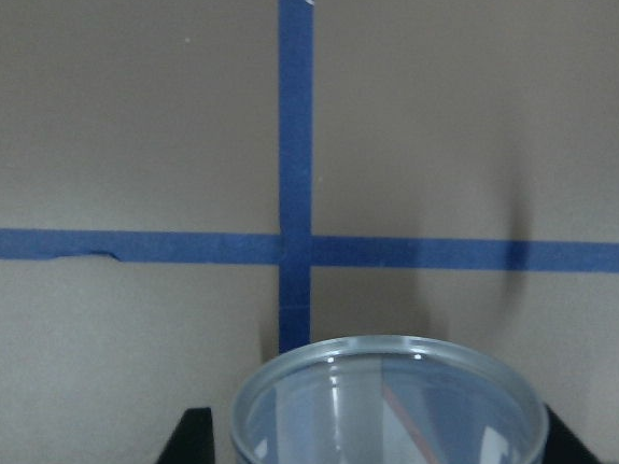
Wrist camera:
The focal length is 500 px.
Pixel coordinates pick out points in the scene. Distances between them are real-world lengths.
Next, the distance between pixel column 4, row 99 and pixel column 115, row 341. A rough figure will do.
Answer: 8 centimeters
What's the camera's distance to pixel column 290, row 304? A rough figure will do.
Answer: 16 centimeters
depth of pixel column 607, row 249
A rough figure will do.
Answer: 16 centimeters
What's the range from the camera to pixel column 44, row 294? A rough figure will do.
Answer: 16 centimeters
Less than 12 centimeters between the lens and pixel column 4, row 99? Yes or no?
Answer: No
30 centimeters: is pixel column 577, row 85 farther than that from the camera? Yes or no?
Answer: No
